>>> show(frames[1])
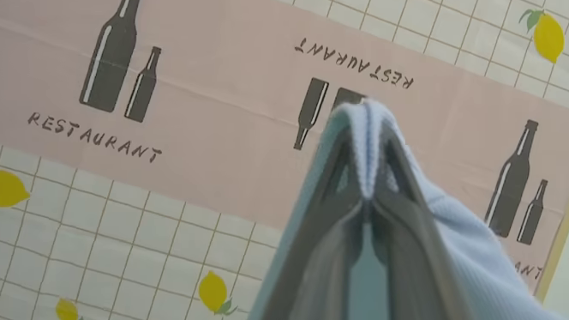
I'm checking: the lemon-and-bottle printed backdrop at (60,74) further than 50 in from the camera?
No.

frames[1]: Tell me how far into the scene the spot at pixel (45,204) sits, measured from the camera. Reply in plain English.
The distance between the lens and the spot at pixel (45,204) is 24.5 in.

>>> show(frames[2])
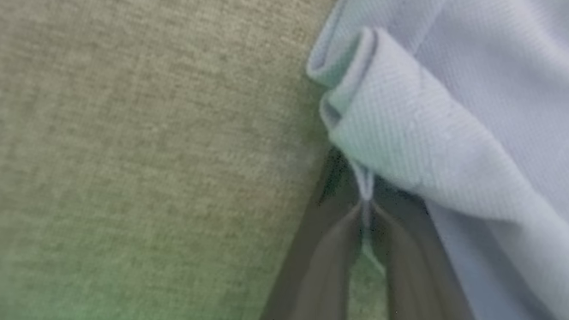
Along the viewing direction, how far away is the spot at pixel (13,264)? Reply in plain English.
Seen from the camera, the spot at pixel (13,264) lies at a depth of 3.4 in.

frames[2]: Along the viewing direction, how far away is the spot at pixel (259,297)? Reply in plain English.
In camera coordinates, the spot at pixel (259,297) has a depth of 3.6 in.

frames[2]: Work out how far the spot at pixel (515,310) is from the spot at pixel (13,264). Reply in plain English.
The segment joining the spot at pixel (515,310) and the spot at pixel (13,264) has a length of 4.2 in.

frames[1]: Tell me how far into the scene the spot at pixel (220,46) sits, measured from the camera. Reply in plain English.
Seen from the camera, the spot at pixel (220,46) lies at a depth of 22.9 in.

